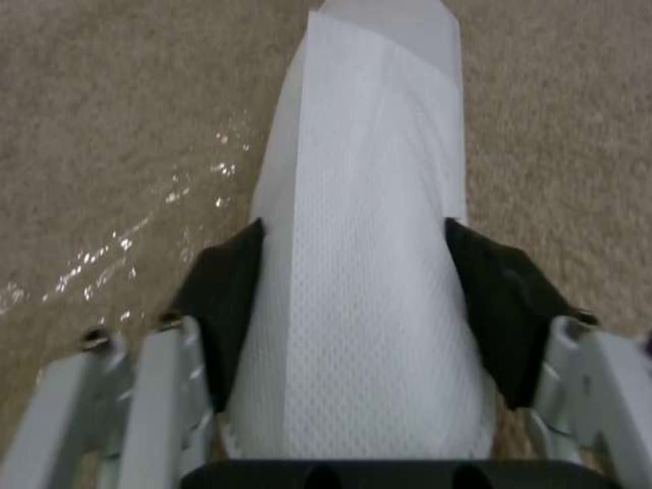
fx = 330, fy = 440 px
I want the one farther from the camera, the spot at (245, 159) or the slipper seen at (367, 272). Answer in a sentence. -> Out of the spot at (245, 159) and the slipper seen at (367, 272), the one further from the camera is the spot at (245, 159).
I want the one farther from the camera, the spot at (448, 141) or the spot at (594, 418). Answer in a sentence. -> Out of the spot at (448, 141) and the spot at (594, 418), the one further from the camera is the spot at (448, 141).
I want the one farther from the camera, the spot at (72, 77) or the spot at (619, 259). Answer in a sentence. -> Out of the spot at (72, 77) and the spot at (619, 259), the one further from the camera is the spot at (72, 77).
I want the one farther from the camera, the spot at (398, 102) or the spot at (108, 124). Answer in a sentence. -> Out of the spot at (398, 102) and the spot at (108, 124), the one further from the camera is the spot at (108, 124).
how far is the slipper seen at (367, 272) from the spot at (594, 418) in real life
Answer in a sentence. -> The spot at (594, 418) and the slipper seen at (367, 272) sit about 58 millimeters from each other.
